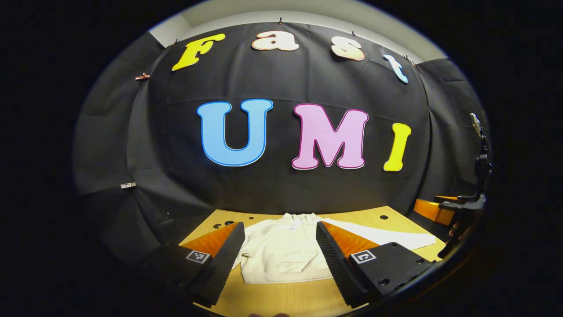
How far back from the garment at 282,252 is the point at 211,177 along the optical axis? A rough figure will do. It's 22 cm deeper.
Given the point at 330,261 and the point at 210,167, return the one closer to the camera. The point at 330,261 sits closer.
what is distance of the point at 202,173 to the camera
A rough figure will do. About 62 cm.
